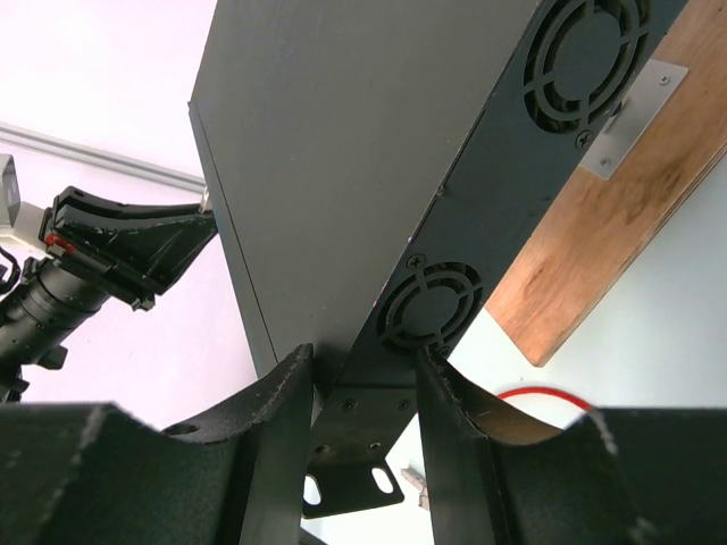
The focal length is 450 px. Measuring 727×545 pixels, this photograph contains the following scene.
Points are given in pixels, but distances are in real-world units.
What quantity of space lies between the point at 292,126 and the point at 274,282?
0.240ft

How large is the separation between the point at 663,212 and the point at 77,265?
18.11 inches

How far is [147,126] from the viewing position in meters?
0.83

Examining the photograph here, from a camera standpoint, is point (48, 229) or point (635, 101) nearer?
point (48, 229)

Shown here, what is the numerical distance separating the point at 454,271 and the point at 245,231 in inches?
5.67

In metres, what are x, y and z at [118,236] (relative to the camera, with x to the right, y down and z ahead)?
(-0.198, -0.030, 0.349)

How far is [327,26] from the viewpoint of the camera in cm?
18.9

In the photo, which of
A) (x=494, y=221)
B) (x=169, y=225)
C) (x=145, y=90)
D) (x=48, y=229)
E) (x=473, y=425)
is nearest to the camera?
(x=473, y=425)

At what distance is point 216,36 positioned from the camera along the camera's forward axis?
40.9 centimetres

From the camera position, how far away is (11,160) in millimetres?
314

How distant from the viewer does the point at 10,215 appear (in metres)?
0.31

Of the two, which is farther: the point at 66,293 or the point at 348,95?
the point at 66,293

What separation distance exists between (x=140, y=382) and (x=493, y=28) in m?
0.98

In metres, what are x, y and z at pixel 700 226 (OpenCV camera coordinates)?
(0.249, -0.036, 0.330)

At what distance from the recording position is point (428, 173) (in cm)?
11.7

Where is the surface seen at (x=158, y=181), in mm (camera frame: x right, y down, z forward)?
(-459, -204, 963)

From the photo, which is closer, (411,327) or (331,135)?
(411,327)

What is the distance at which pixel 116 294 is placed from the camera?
36.6 cm

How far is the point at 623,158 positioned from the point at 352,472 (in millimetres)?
356

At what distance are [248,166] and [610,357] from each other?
32.2 cm

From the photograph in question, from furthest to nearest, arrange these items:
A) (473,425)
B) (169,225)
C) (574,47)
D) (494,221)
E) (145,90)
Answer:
(145,90) > (169,225) > (494,221) > (574,47) > (473,425)

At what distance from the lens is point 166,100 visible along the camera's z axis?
0.76m

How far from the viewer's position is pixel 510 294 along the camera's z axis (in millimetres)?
459
